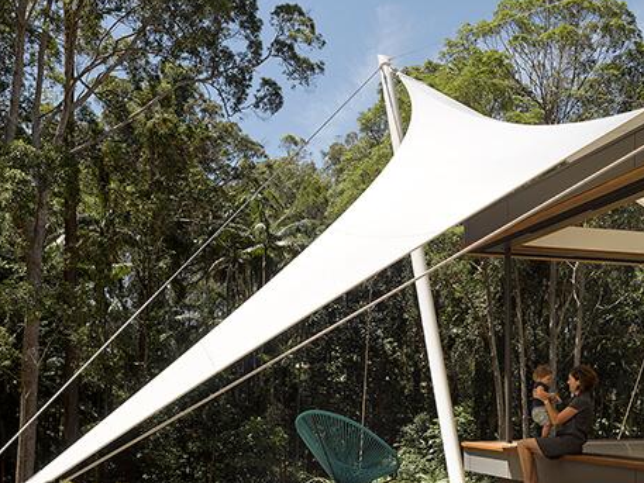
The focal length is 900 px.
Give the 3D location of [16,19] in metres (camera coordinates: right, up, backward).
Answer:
(-4.13, 3.00, -12.30)

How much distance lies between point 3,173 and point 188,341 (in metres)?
6.88

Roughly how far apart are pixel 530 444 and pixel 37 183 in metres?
7.79

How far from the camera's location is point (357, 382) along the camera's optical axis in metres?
18.5

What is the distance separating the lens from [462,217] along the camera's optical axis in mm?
4213

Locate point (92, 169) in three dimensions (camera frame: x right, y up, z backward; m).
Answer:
(-3.79, 1.18, -14.94)

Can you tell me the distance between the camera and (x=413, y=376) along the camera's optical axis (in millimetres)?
18271

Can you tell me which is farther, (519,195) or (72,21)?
(72,21)

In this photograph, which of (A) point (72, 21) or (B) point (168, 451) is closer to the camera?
(A) point (72, 21)

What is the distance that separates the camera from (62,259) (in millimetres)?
14118

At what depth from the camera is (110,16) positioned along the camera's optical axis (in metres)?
13.1

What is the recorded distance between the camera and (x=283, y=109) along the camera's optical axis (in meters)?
14.5

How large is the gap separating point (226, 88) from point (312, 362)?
22.4 feet

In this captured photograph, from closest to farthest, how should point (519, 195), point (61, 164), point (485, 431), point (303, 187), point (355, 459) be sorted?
point (355, 459)
point (519, 195)
point (61, 164)
point (485, 431)
point (303, 187)

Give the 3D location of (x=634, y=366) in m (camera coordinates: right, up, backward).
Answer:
(5.54, -2.22, -15.86)

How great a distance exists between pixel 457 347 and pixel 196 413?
5.04m

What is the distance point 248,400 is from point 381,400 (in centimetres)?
273

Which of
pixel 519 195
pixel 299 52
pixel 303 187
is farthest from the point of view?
pixel 303 187

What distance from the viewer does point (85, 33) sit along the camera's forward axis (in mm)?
13520

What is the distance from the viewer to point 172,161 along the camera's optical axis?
14458 millimetres

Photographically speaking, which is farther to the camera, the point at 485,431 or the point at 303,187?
the point at 303,187

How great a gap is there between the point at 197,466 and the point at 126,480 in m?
1.32

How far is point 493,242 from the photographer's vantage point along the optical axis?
7.05m
